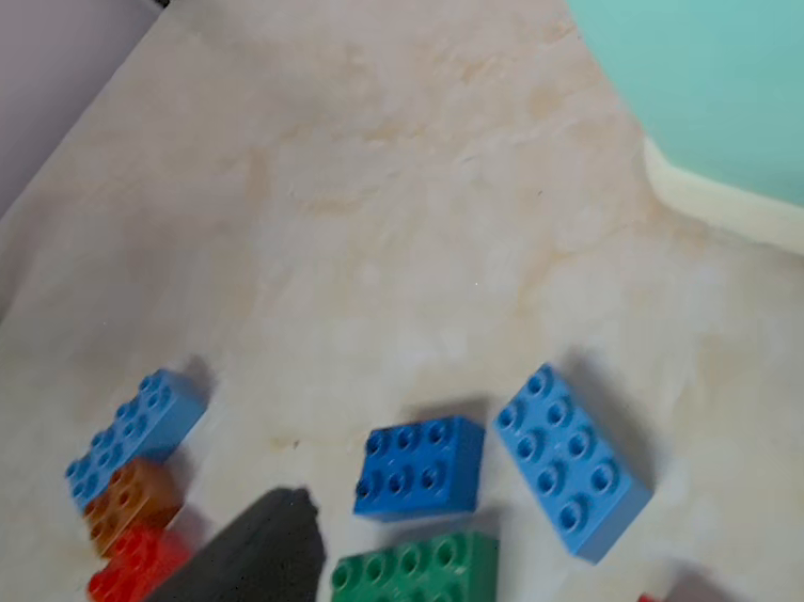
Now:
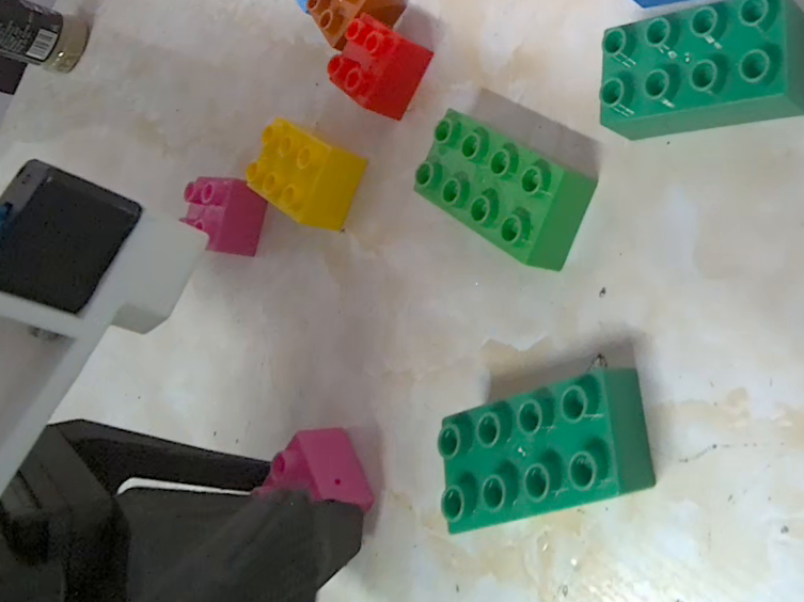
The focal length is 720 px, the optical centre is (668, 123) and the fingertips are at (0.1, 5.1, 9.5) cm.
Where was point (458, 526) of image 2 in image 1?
out of view
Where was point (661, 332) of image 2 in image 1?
out of view
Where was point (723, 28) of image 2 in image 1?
[424, 567]
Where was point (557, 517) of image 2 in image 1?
out of view
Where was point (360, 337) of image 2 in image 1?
out of view
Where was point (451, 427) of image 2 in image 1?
out of view
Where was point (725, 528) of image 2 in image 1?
out of view
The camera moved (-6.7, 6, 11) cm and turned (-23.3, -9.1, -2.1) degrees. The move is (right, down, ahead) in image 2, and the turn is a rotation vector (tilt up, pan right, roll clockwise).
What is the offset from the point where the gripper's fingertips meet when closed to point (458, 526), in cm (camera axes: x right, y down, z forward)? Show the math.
In image 1: out of view, so can't triangulate
Depth by eye ≈ 22.1 cm
Right of the camera ≈ -6.4 cm
Down from the camera ≈ 11.6 cm
Offset = (right, down, depth) − fingertips = (-6.4, 11.6, 22.1) − (0.1, 5.1, 9.5) = (-6.5, 6.5, 12.6) cm
Would closing now pinch that exact spot? no
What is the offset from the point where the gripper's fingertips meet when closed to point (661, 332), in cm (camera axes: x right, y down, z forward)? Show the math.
In image 1: out of view, so can't triangulate
Depth by eye ≈ 22.8 cm
Right of the camera ≈ -0.2 cm
Down from the camera ≈ 6.2 cm
Offset = (right, down, depth) − fingertips = (-0.2, 6.2, 22.8) − (0.1, 5.1, 9.5) = (-0.3, 1.1, 13.3) cm
Would closing now pinch that exact spot? no
